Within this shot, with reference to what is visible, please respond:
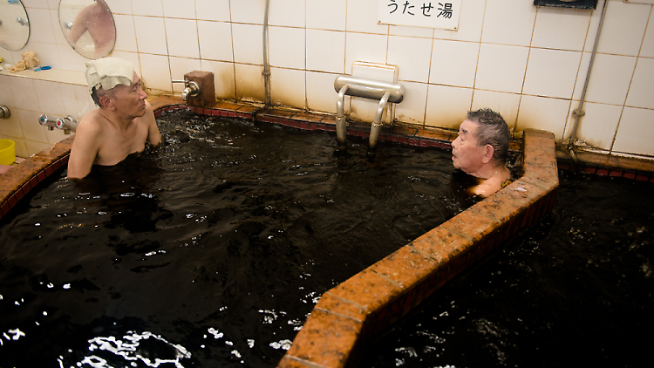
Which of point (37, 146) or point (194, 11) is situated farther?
point (37, 146)

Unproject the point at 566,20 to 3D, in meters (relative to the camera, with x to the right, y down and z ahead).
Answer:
(2.10, -1.43, 3.57)

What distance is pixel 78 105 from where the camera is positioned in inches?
208

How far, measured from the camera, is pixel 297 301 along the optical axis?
7.13 ft

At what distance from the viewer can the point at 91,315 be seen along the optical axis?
2.10 metres

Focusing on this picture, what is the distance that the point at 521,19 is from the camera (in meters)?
3.69

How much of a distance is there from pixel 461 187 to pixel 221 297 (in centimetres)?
212

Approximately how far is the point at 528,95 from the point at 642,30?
0.96 metres

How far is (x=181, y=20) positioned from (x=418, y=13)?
2.84 meters

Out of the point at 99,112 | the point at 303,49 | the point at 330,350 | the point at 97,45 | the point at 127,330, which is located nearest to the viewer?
the point at 330,350

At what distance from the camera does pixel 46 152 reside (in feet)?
11.4

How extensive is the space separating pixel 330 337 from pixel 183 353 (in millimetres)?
786

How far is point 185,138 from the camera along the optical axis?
4.19 metres

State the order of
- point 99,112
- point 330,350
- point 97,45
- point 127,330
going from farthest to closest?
1. point 97,45
2. point 99,112
3. point 127,330
4. point 330,350

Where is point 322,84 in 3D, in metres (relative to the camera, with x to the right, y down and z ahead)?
(-0.05, -1.14, 4.64)

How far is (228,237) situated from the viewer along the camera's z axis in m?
2.67

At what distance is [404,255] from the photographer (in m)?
2.07

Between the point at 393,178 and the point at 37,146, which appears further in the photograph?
the point at 37,146

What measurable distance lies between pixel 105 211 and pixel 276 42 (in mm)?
2687

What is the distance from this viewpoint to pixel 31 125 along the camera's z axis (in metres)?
5.70

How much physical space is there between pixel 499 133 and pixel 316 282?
1865mm

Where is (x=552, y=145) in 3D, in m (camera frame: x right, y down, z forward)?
(2.01, -0.35, 3.63)

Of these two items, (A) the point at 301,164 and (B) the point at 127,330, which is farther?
(A) the point at 301,164
